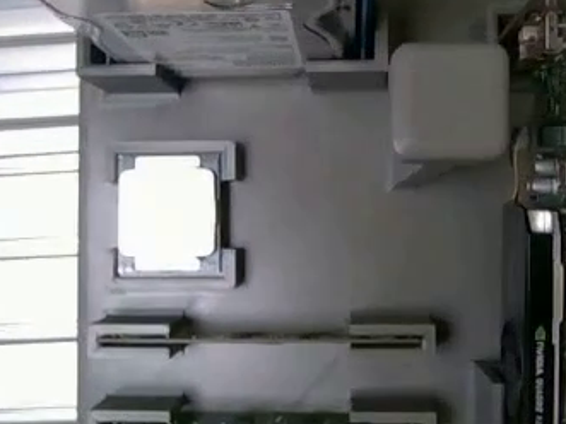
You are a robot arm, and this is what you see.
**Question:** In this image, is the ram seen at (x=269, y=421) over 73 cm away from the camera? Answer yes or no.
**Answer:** No

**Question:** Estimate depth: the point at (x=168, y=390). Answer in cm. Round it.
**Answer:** 31 cm

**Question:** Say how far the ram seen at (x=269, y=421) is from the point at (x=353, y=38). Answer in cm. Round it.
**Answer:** 16 cm

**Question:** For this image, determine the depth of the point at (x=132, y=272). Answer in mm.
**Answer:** 300 mm

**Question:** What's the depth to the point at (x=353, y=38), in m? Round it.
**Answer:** 0.25 m

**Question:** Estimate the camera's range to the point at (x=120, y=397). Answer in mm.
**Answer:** 307 mm

